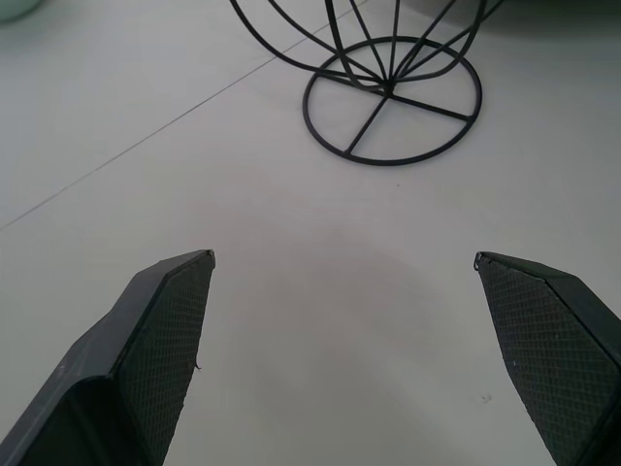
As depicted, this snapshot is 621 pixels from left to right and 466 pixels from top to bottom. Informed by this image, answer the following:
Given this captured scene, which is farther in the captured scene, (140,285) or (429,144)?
(429,144)

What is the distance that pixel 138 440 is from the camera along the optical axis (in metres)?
0.06

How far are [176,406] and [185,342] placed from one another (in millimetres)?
13

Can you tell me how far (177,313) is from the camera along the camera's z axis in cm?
7.6

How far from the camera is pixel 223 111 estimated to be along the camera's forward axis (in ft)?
0.97

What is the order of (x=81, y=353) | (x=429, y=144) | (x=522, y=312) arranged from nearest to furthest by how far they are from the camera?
(x=81, y=353)
(x=522, y=312)
(x=429, y=144)

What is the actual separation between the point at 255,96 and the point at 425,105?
0.13 meters

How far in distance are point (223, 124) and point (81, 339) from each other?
24.9 cm

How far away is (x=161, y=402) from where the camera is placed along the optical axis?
0.07 meters

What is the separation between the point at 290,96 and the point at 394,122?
3.28 inches

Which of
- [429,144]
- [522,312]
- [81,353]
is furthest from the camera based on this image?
[429,144]

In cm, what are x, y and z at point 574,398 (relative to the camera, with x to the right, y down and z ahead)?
(4.6, 2.9, 6.5)

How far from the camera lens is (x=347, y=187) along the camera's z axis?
24.1cm

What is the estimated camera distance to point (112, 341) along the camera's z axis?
0.06 meters

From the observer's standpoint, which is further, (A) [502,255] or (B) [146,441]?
(A) [502,255]

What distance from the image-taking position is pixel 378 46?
296mm

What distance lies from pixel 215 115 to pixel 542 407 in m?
0.28

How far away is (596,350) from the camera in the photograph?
6.1 centimetres

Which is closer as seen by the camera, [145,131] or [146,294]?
[146,294]

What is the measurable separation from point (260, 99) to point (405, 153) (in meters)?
0.12

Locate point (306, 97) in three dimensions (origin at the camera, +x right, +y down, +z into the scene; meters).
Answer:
(-0.003, -0.102, 0.281)

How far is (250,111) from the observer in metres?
0.29

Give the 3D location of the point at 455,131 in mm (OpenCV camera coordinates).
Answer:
(95, -68, 248)
